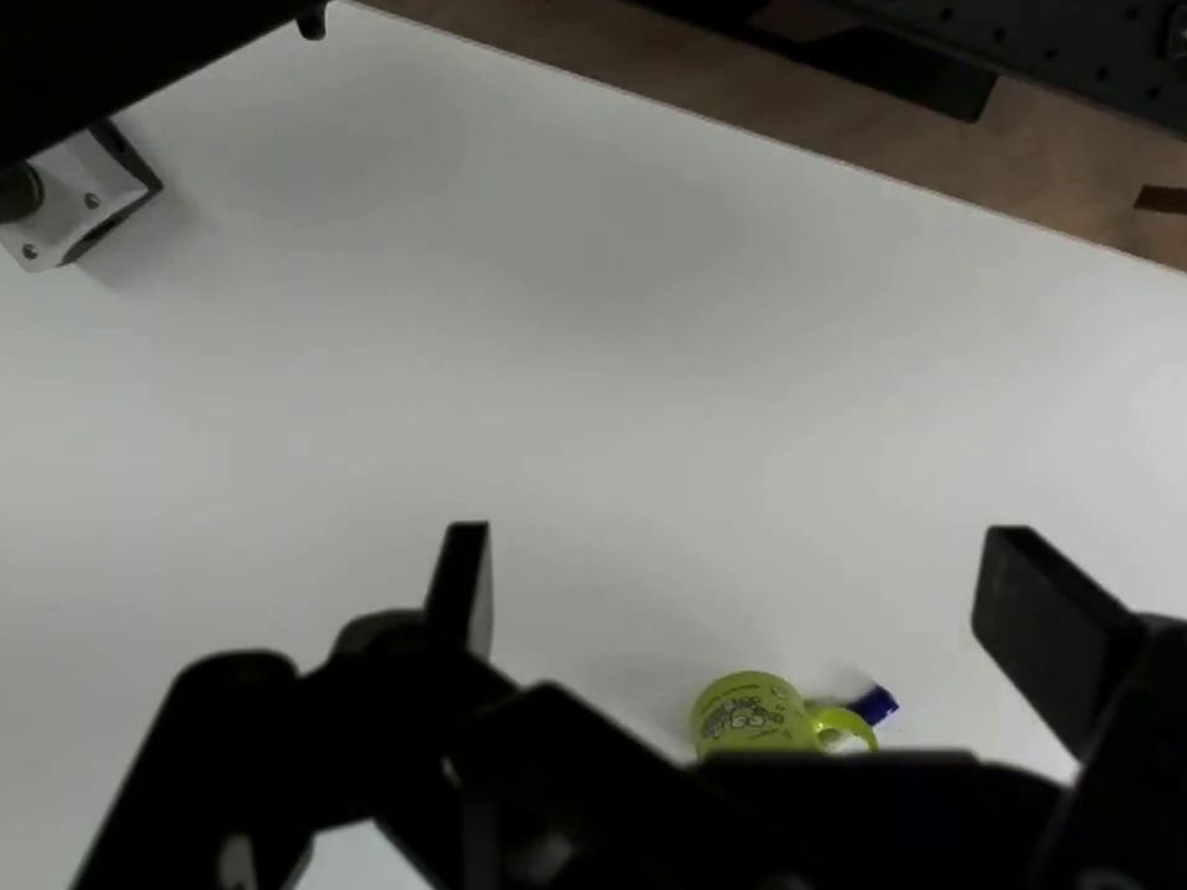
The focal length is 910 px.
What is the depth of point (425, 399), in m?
0.59
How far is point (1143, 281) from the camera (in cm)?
54.9
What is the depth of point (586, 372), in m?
0.58
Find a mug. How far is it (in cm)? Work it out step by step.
Location: (754, 715)
Opposite edges: (691, 715), (849, 710)
Size in the image = sqrt((849 - 691)^2 + (715 - 710)^2) = 158 px
Physical size: about 11.2 cm
Depth = focal length * physical size / size in the image = 910 * 11.2 / 158 = 64.5 cm
